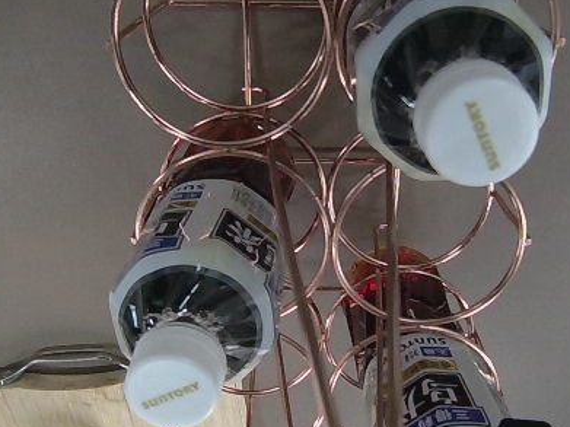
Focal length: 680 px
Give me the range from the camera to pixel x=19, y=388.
about 48.4 centimetres
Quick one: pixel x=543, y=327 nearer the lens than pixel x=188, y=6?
no
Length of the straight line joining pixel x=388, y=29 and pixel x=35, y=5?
about 22.7 centimetres
